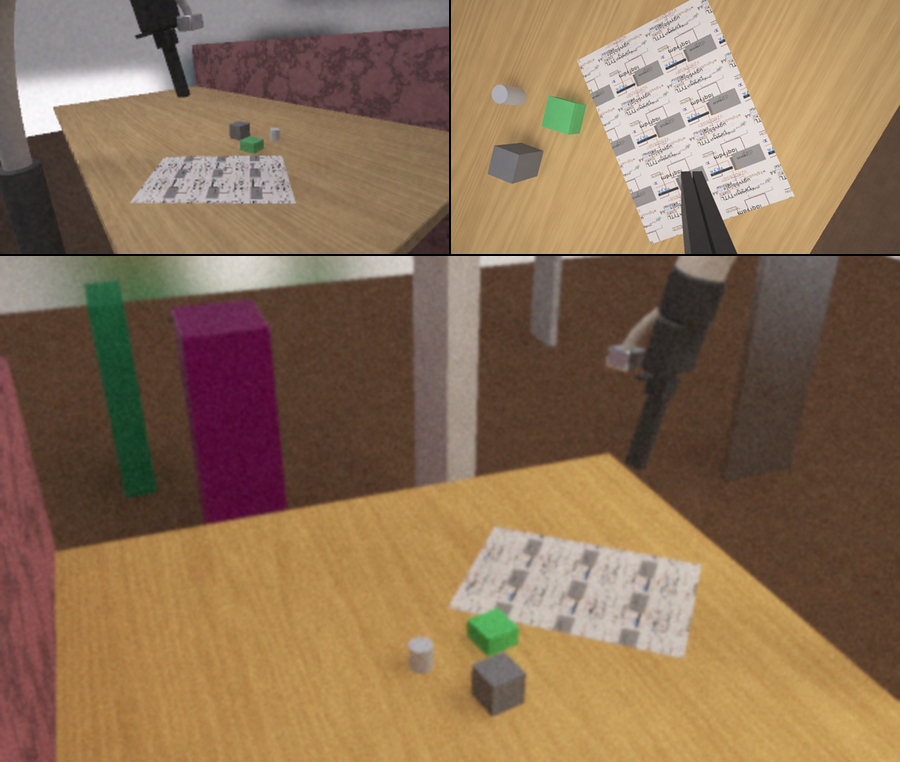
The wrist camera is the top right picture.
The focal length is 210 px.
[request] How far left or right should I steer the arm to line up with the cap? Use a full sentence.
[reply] Measured left/right from the fingertips, the cap sits 0.252 metres to the left.
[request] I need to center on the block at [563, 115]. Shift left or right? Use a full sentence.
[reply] In the photo, the block at [563, 115] is found to the left of the gripper.
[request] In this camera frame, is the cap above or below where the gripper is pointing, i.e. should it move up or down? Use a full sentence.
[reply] To point straight at the cap, the robot's hand shifts in its camera picture up.
